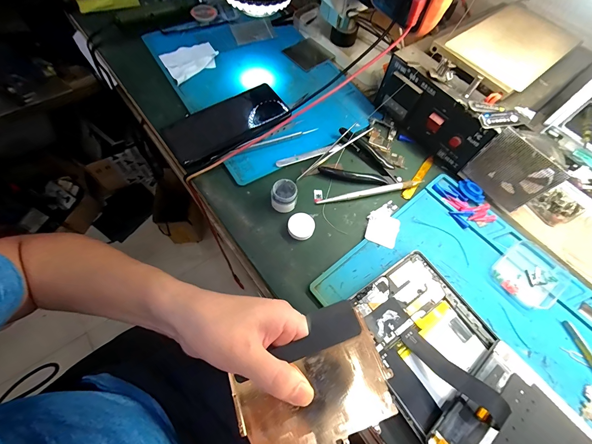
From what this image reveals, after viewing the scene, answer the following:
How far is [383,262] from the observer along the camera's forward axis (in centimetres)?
31.8

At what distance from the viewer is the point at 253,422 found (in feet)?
0.659

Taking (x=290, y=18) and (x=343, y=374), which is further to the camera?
(x=290, y=18)

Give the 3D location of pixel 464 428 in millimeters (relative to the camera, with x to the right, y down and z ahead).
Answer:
(145, 178, 239)

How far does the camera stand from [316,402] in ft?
0.670

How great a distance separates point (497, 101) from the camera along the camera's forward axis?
1.042 ft

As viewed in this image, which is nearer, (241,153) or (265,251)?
(265,251)

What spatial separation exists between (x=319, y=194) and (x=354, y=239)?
7.3 centimetres

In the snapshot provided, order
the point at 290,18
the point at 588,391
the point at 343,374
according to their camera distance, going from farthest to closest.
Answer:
1. the point at 290,18
2. the point at 588,391
3. the point at 343,374

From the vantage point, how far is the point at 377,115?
16.38 inches

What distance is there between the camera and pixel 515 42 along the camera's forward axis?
352mm

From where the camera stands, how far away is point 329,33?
0.463 m

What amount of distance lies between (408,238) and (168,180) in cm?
94.8

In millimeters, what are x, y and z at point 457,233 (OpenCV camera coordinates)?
(198, 14, 338)

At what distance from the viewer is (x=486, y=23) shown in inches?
14.57

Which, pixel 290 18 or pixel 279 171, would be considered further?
pixel 290 18

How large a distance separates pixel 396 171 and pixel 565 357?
26.6cm

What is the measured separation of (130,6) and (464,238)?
64.3 cm

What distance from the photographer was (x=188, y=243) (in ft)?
3.580

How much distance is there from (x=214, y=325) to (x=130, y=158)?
1.065 m

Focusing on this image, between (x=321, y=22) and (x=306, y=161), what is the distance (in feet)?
0.922

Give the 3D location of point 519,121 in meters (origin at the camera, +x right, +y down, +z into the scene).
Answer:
(0.247, -0.111, 0.306)

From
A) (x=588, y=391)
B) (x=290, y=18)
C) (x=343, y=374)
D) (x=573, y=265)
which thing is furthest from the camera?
(x=290, y=18)
